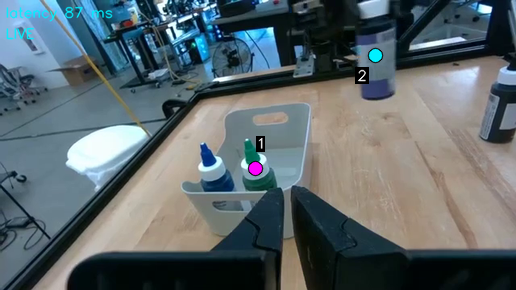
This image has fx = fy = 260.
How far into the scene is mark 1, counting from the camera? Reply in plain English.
The camera is 262 millimeters from mark 1.

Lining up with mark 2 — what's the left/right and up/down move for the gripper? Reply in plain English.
Adjust 104 millimeters right and 54 millimeters up.

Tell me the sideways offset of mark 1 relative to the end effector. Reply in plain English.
15 millimeters left.

